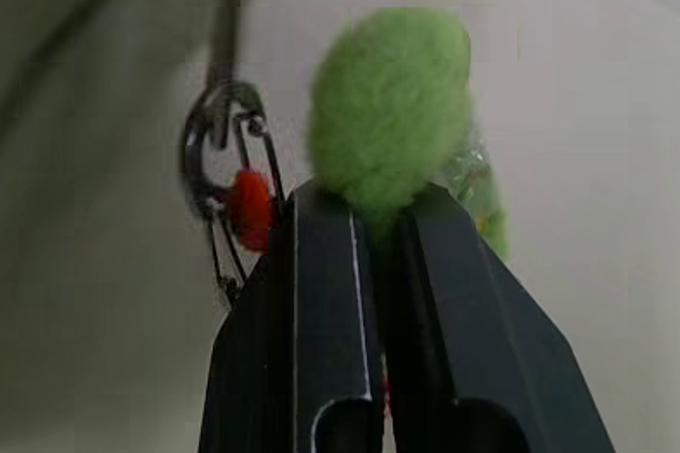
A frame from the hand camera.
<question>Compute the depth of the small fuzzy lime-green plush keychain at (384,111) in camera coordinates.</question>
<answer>8.4 centimetres</answer>
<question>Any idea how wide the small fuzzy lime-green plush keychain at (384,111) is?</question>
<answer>2.1 centimetres</answer>
